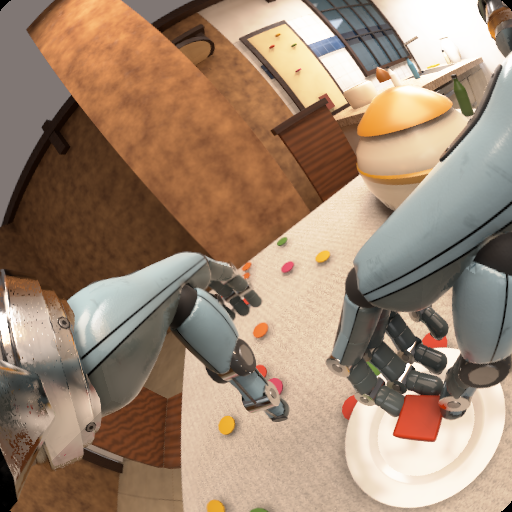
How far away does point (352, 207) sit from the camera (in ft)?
2.39

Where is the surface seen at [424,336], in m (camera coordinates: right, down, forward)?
(0.301, 0.144, 0.279)

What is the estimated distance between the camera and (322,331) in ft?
1.47

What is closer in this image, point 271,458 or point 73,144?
point 271,458

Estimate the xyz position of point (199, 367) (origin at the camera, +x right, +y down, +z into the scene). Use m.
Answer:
(-0.183, 0.362, 0.613)

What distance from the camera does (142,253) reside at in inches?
88.01

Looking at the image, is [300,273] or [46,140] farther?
[46,140]

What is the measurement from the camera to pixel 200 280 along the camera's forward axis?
0.411ft

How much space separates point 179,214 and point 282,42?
2284 millimetres

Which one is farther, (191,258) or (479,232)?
(191,258)

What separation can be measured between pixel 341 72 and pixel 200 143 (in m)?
2.35

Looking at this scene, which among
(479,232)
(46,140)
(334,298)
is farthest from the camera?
(46,140)

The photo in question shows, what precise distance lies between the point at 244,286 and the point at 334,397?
290 mm

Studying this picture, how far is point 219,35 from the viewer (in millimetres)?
1393

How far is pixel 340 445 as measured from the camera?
0.23 metres

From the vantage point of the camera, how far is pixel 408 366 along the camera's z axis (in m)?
0.10

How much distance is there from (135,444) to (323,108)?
7.401ft

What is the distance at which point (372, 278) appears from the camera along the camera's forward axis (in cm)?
6.3

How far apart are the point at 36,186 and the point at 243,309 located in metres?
3.22

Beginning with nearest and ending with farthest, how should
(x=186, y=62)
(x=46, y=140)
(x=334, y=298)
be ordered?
(x=334, y=298)
(x=186, y=62)
(x=46, y=140)

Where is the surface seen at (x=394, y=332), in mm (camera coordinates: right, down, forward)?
(91, 51, 114)

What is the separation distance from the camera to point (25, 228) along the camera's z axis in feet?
5.60

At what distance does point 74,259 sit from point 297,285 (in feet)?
9.39
